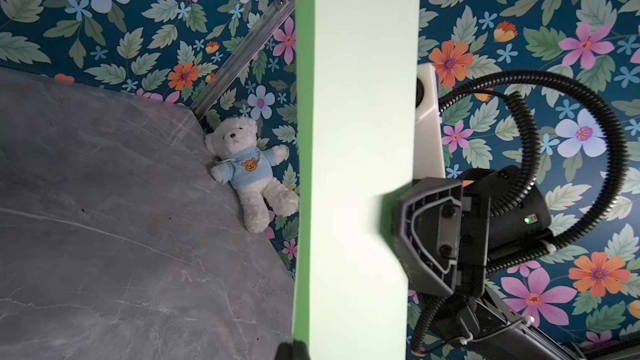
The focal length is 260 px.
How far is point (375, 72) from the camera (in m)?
0.097
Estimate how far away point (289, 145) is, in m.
0.754
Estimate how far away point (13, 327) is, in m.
0.283
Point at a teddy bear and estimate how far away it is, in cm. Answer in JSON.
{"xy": [244, 165], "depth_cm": 70.2}
